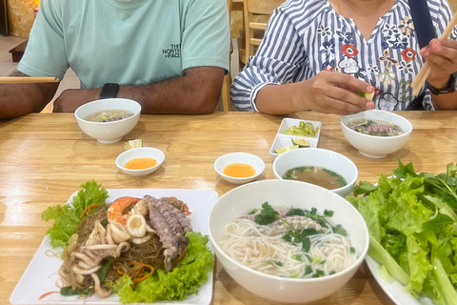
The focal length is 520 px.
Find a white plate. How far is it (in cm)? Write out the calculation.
Pixel: (288, 137)
Edge pixels: (273, 141), (320, 127)
Size in the image = sqrt((320 - 273)^2 + (141 - 127)^2) = 49 px
True size ≈ 8.2 cm
Distance from the camera = focal length * true size / size in the image = 520 * 8.2 / 49 = 87.0 cm
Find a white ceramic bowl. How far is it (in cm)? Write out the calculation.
Pixel: (319, 161)
Edge pixels: (277, 157), (358, 173)
Size in the image = sqrt((358 - 277)^2 + (173 - 157)^2) = 83 px
True size ≈ 12.2 cm
Distance from the camera = focal length * true size / size in the image = 520 * 12.2 / 83 = 76.4 cm
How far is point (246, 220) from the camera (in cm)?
65.4
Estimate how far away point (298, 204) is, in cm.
66.8
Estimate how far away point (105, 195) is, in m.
0.725
